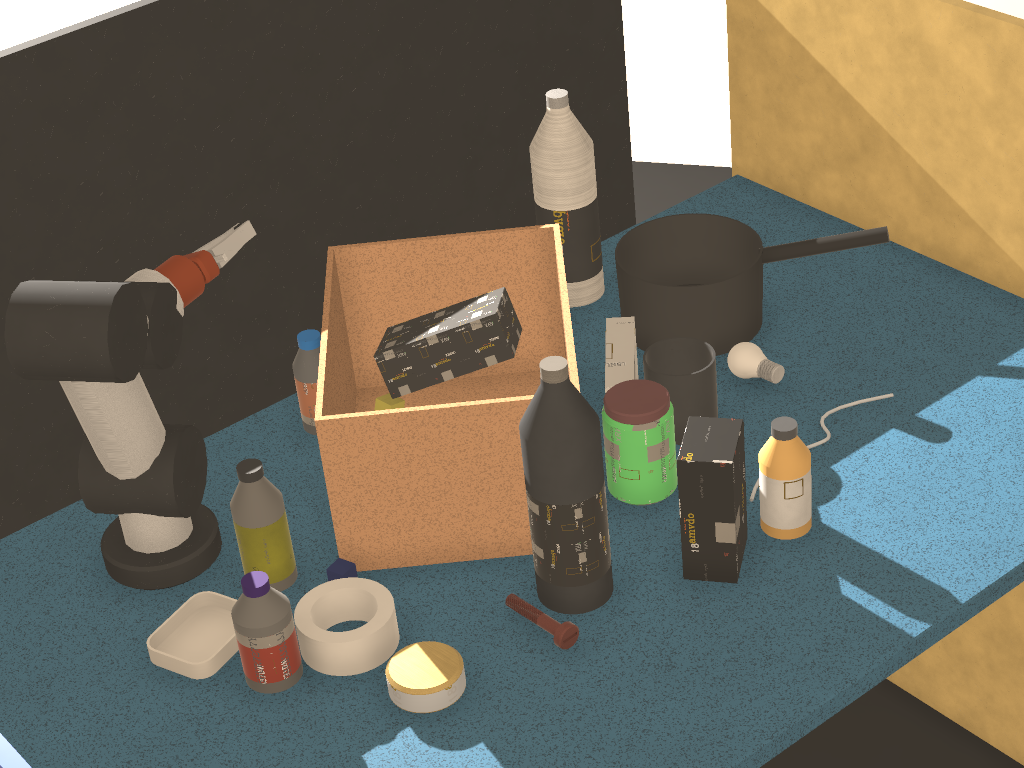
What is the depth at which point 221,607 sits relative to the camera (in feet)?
7.519

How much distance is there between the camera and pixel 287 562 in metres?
2.302

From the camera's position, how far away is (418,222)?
306.2 cm

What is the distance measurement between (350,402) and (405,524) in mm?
308

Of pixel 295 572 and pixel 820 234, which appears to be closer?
pixel 295 572

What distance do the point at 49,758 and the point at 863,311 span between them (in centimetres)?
125.1

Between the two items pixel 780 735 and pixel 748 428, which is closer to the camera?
pixel 780 735

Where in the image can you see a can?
(425, 677)

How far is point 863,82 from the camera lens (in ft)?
9.084

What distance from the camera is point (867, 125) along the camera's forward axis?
9.182ft

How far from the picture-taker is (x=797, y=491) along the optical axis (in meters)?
2.270

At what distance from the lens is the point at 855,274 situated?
279.1 cm

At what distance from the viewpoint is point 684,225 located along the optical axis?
2.754m

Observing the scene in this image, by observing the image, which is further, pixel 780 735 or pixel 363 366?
pixel 363 366

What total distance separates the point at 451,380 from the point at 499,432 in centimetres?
43.2

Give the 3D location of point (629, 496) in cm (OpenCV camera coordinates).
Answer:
(14.2, 13.6, 237.7)

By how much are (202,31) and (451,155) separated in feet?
1.679

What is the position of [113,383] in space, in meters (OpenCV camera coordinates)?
(-0.436, -0.001, 2.154)
